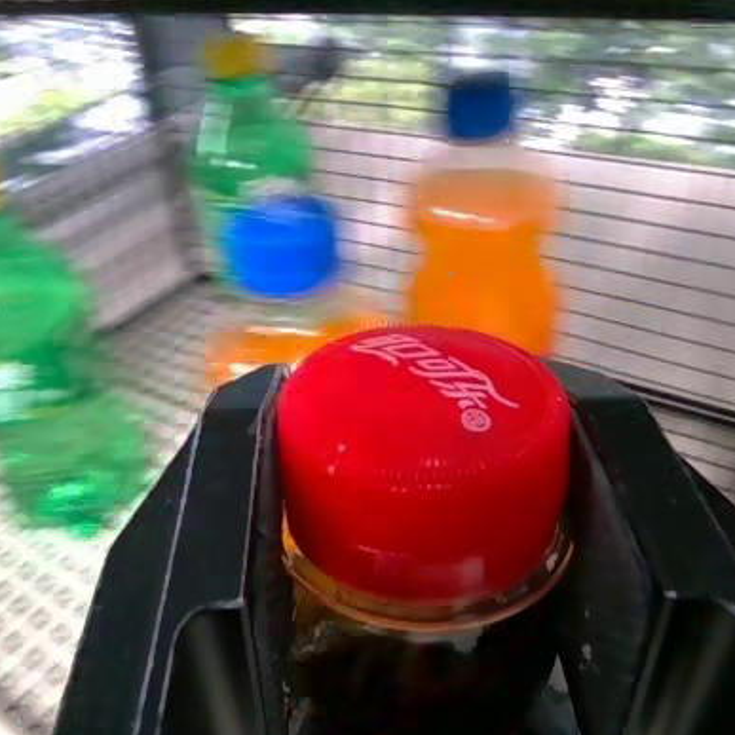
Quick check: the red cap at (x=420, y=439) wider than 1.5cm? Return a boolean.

true

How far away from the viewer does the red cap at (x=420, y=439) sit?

2.8in

